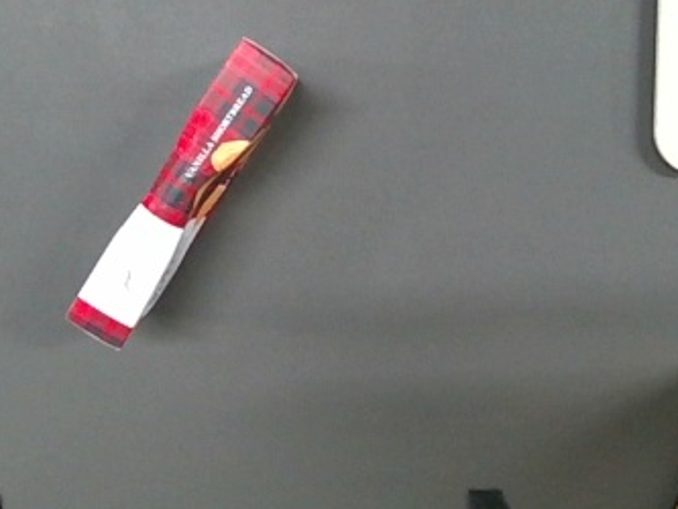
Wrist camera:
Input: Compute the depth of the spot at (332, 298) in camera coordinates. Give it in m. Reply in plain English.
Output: 0.600 m, roughly.
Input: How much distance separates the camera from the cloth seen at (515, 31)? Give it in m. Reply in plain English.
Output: I can't see the cloth here.
